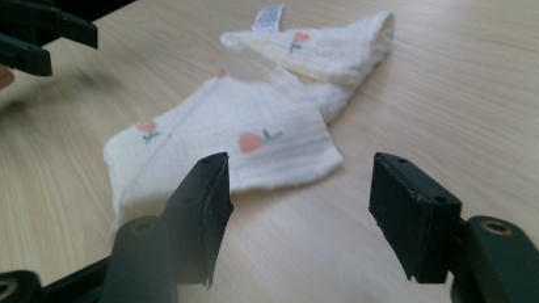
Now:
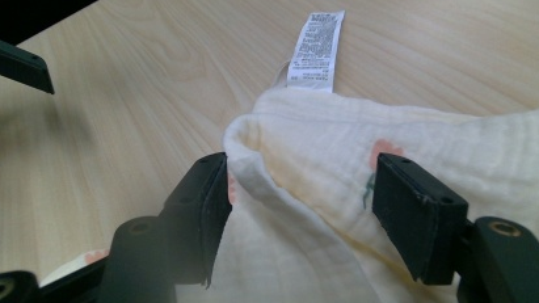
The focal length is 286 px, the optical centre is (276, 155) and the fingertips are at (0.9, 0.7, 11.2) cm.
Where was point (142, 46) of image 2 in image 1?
[149, 35]
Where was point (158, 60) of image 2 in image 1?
[162, 41]
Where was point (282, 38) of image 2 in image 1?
[246, 20]
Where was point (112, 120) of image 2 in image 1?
[135, 72]
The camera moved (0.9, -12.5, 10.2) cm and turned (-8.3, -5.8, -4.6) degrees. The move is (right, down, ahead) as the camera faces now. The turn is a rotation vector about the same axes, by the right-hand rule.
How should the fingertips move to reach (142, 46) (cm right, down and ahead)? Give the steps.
Same point in image 1: (149, 35)
Lens distortion: small
Corrected for the turn = (149, 35) rotated by (8.3, 5.8, 4.6) degrees = (186, -21)
Parallax in y = -21 - 46 = -67 px
Pixels from centre = -21 - 155 = -176 px
Depth = (focal length * move down - pixels from centre * move ahead) / parallax = (286 * (-12.5) - (-176) * 10.2) / (-67) = (-3575 - (-1795.2)) / (-67) = -1779.8 / (-67) = 26.6 cm
Right of the camera ~ -12.6 cm
Down from the camera ~ -10.2 cm
From the fingertips = (right, down, depth) - fingertips = (-12.6, -10.2, 26.6) - (0.9, 0.7, 11.2) = (-13.5, -10.9, 15.4) cm
Is that point where the fingertips would close? no
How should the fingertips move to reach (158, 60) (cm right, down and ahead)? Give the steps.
Same point in image 1: (162, 41)
Lens distortion: small
Corrected for the turn = (162, 41) rotated by (8.3, 5.8, 4.6) degrees = (199, -14)
Parallax in y = -14 - 60 = -74 px
Pixels from centre = -14 - 155 = -169 px
Depth = (focal length * move down - pixels from centre * move ahead) / parallax = (286 * (-12.5) - (-169) * 10.2) / (-74) = (-3575 - (-1723.8)) / (-74) = -1851.2 / (-74) = 25.0 cm
Right of the camera = (x - centre x) * depth / focal length = (158 - 276) * 25.0 / 286 = -10.3 cm
Down from the camera = (y - centre y) * depth / focal length = (60 - 155) * 25.0 / 286 = -8.3 cm
From the fingertips = (right, down, depth) - fingertips = (-10.3, -8.3, 25.0) - (0.9, 0.7, 11.2) = (-11.2, -9.0, 13.8) cm
Is that point where the fingertips would close? no
